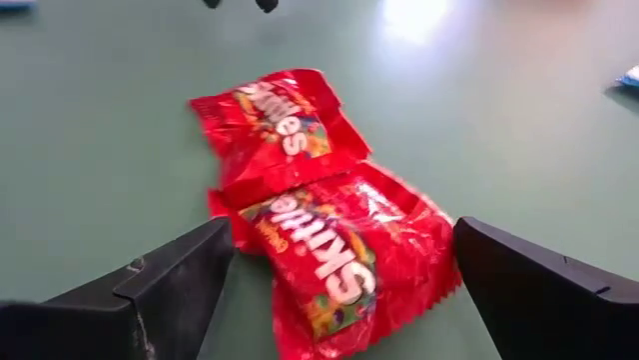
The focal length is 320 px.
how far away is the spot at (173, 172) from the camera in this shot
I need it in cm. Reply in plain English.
Its depth is about 13.9 cm.

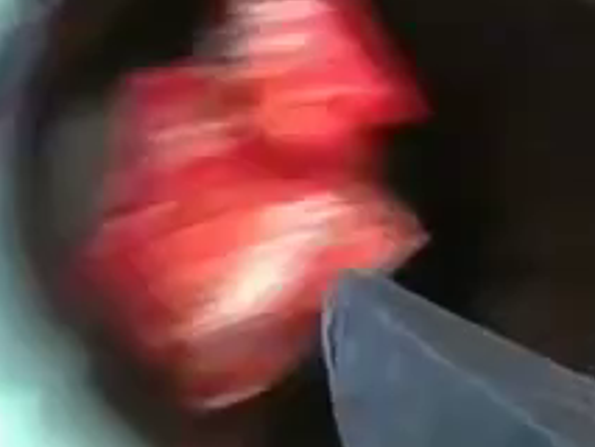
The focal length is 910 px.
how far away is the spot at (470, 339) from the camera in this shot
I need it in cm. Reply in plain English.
Its depth is about 9.4 cm.

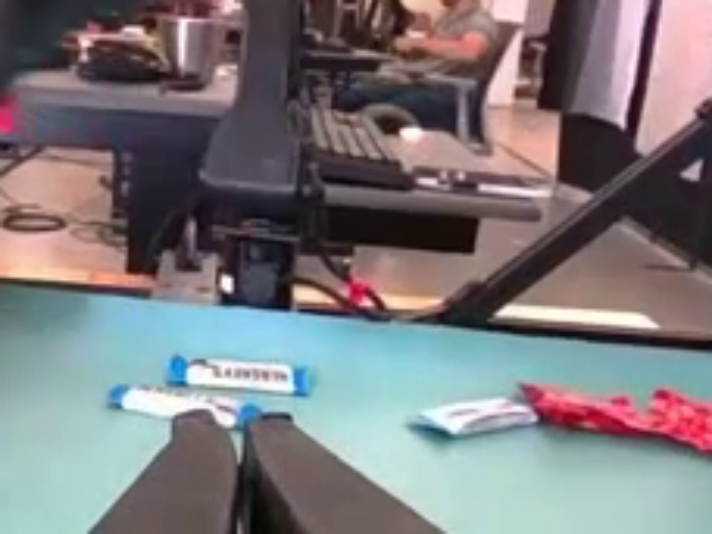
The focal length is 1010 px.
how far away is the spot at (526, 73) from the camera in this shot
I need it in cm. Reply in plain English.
Its depth is about 457.6 cm.

